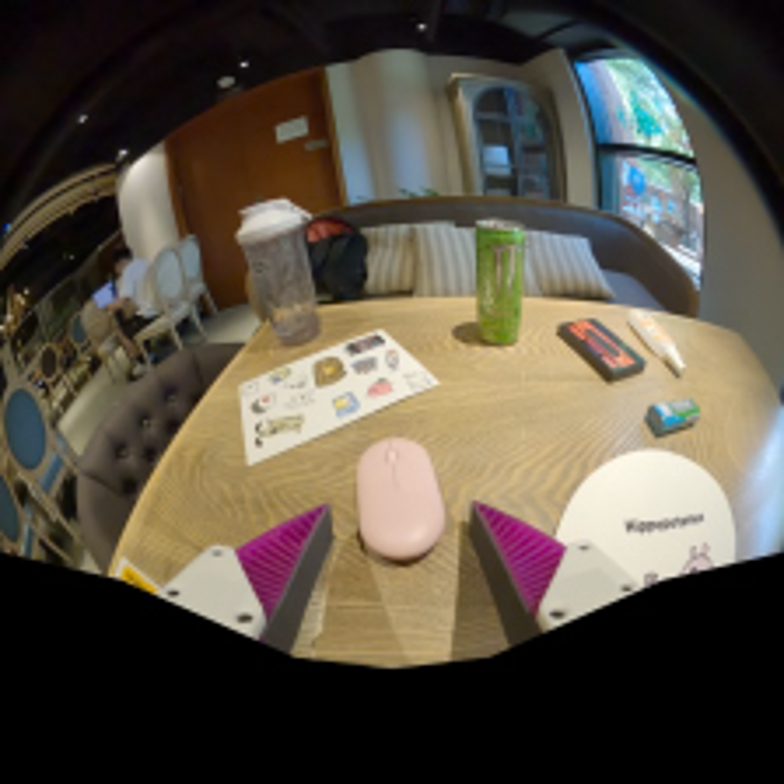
To give the pink mouse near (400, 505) more sideways clearance from the dark book, which way should the pink mouse be slid in the image, left or right? left
One person says the dark book is left of the pink mouse in the camera view; another says right. Which word did the mistaken person use: right or left? left
Dragging both straight at the camera, does the pink mouse reach it after the dark book? no
